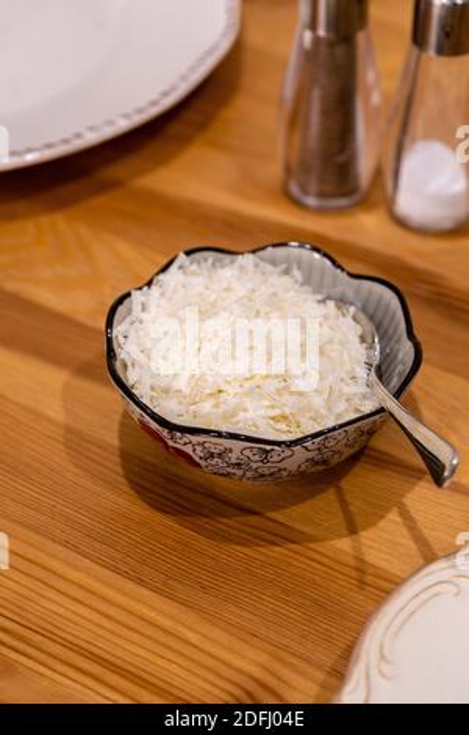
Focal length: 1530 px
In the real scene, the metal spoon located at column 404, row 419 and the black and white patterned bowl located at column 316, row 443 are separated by 0.04 metres, point to point.
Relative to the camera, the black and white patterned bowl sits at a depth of 0.61 metres.
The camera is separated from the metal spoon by 0.62 metres.
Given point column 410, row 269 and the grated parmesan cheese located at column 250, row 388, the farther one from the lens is point column 410, row 269.
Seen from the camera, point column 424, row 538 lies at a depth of 0.64 metres.
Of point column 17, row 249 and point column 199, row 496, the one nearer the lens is point column 199, row 496.
